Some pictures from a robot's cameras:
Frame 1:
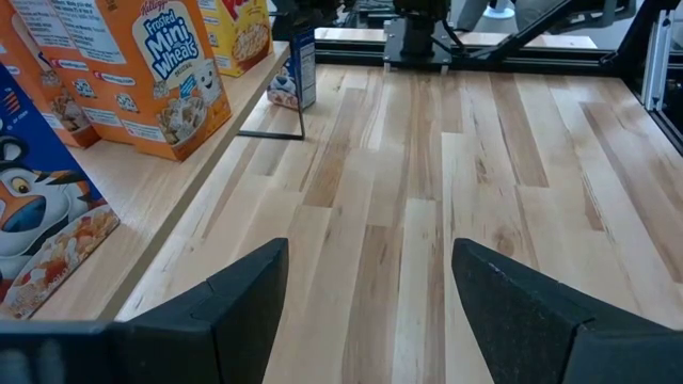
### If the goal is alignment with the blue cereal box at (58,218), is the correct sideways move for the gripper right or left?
left

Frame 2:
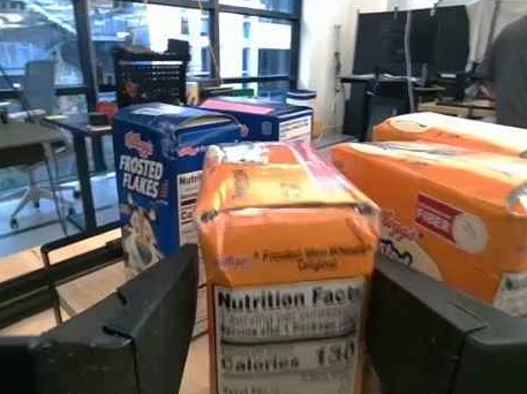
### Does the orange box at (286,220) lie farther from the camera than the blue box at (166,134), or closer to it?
closer

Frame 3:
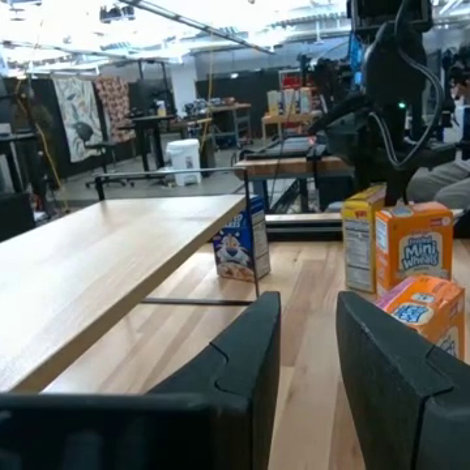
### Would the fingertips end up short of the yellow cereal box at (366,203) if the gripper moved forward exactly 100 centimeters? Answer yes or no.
No

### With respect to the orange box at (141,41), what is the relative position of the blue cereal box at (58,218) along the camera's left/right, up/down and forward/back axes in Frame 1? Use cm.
left by 3.1, then down by 10.6, then back by 2.4

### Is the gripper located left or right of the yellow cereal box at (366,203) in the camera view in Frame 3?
left

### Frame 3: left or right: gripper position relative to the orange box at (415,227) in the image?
left

